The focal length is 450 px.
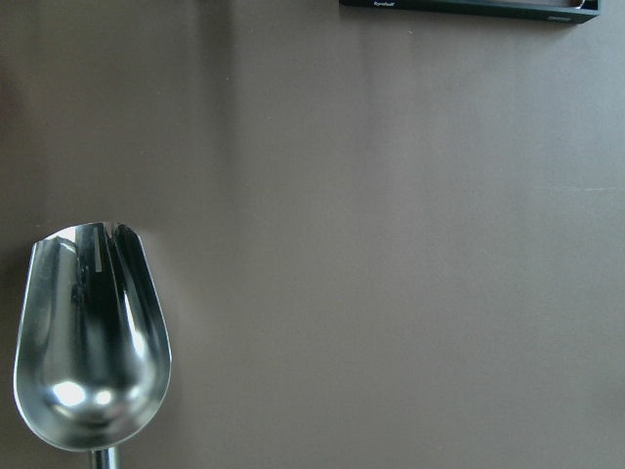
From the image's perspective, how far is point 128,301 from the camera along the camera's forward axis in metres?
0.306

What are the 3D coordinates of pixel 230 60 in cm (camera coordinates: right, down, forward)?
(-6.2, -12.9, 33.8)

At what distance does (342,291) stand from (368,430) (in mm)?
112

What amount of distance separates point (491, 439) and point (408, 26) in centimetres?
34.1

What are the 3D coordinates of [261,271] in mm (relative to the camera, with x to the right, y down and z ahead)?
(-40, 29, 343)

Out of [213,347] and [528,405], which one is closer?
[213,347]

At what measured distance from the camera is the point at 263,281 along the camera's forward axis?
34.4cm

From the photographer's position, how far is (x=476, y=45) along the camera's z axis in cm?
36.5

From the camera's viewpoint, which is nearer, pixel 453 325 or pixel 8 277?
pixel 8 277

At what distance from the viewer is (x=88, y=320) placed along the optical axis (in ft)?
0.987

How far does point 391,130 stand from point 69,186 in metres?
0.243

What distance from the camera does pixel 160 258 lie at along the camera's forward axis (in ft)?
1.092

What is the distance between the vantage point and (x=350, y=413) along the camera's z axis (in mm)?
355

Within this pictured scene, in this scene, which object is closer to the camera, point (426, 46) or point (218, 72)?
point (218, 72)

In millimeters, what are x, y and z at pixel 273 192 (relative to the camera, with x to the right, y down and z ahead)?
(-30, -31, 344)

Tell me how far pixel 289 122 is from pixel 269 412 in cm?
22.2

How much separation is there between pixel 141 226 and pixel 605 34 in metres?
0.412

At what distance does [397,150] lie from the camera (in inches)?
14.07

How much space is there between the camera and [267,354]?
0.345m

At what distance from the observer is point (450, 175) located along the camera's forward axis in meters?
0.363

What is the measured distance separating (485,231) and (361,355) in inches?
5.60
